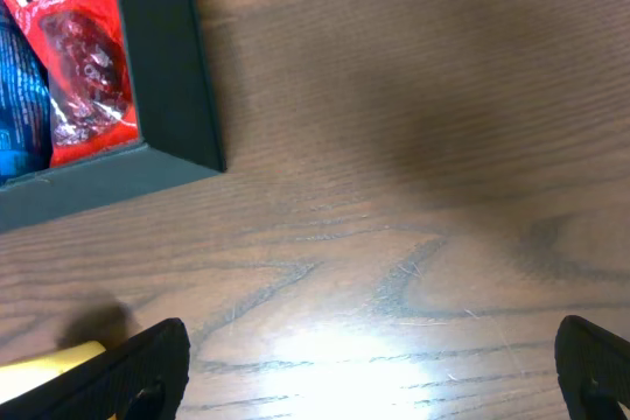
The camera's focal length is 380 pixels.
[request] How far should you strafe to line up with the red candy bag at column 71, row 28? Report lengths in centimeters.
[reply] Left 18.0 centimeters
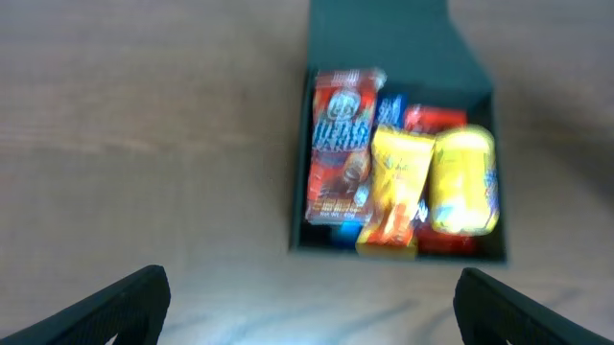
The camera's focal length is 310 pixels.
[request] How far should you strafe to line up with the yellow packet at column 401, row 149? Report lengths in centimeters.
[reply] Right 8.7 centimeters
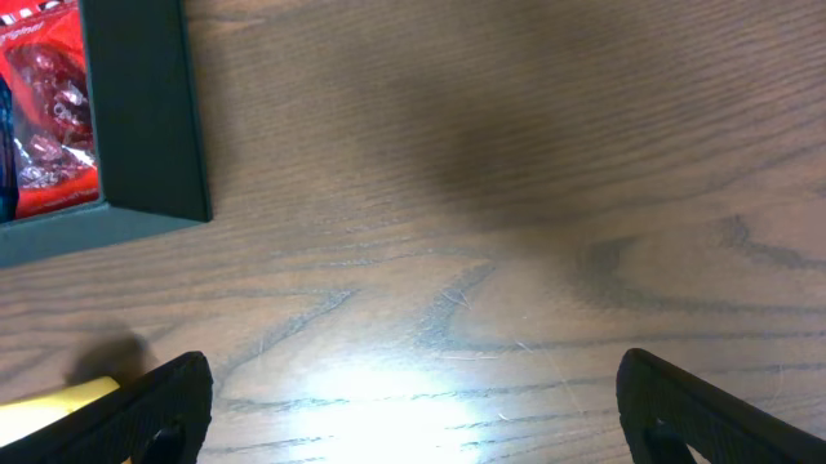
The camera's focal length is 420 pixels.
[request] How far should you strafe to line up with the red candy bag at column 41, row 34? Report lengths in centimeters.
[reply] Left 21.0 centimeters
